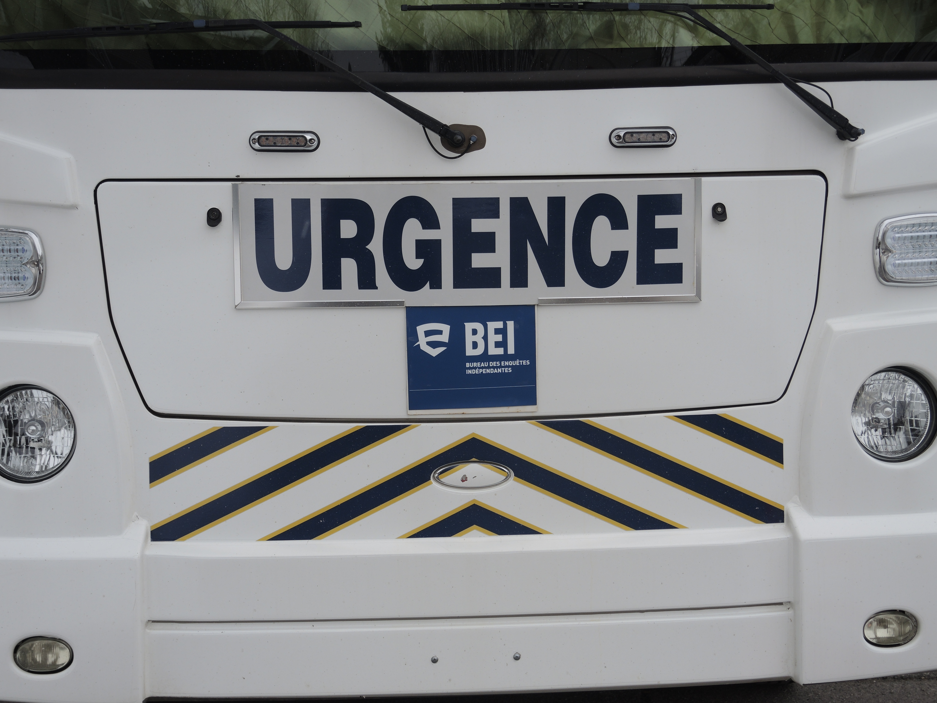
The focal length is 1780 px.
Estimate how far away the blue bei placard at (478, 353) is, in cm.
349.4
